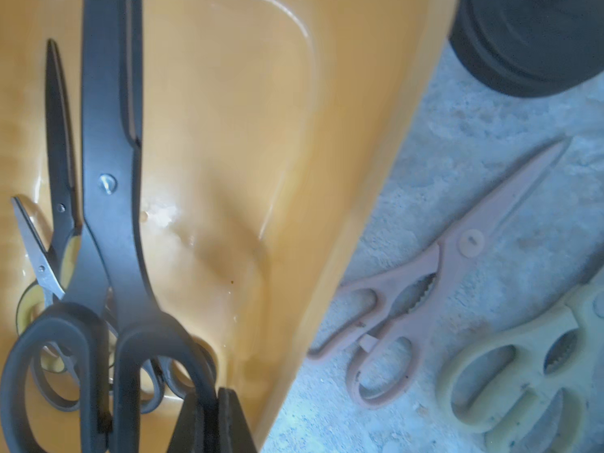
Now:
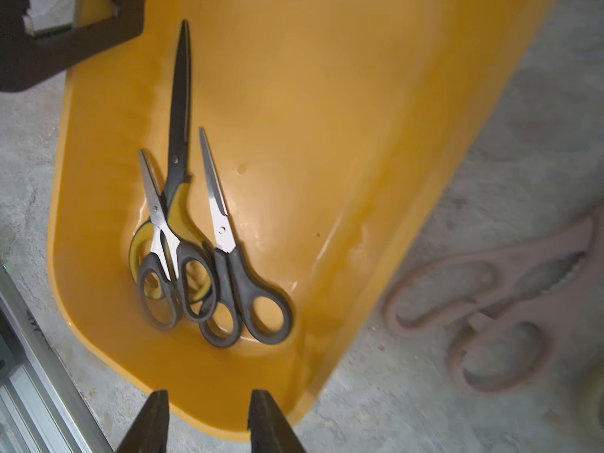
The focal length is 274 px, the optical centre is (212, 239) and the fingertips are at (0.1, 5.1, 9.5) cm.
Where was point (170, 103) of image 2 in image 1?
[44, 138]
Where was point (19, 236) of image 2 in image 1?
out of view
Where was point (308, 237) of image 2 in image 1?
[222, 284]
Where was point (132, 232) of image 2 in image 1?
[17, 295]
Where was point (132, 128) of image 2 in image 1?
out of view
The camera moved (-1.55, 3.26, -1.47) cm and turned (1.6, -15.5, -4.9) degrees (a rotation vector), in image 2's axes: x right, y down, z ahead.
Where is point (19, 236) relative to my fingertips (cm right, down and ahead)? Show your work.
Same point in image 1: out of view, so can't triangulate
Estimated depth ≈ 26.7 cm
Right of the camera = (x - centre x) * depth / focal length = (19 - 212) * 26.7 / 274 = -18.8 cm
Down from the camera = (y - centre y) * depth / focal length = (236 - 239) * 26.7 / 274 = -0.3 cm
Offset = (right, down, depth) - fingertips = (-18.8, -0.3, 26.7) - (0.1, 5.1, 9.5) = (-18.9, -5.4, 17.2) cm
Would closing now pinch that exact spot? no
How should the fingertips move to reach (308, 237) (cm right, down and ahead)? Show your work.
Same point in image 1: (222, 284)
Lens distortion: small
With the camera's turn undone = (222, 284) rotated by (-1.6, 15.5, 4.9) degrees = (294, 298)
Disparity in y = 298 - 237 = 61 px
Pixels from centre = 298 - 239 = 59 px
Depth = (focal length * move down - pixels from centre * move ahead) / disparity = (274 * 3.26 - 59 * (-1.47)) / 61 = (893.24 - (-86.73)) / 61 = 979.97 / 61 = 16.1 cm
Right of the camera = (x - centre x) * depth / focal length = (308 - 212) * 16.1 / 274 = 5.6 cm
Down from the camera = (y - centre y) * depth / focal length = (237 - 239) * 16.1 / 274 = -0.1 cm
Offset = (right, down, depth) - fingertips = (5.6, -0.1, 16.1) - (0.1, 5.1, 9.5) = (5.5, -5.2, 6.6) cm
Would closing now pinch that exact spot? no
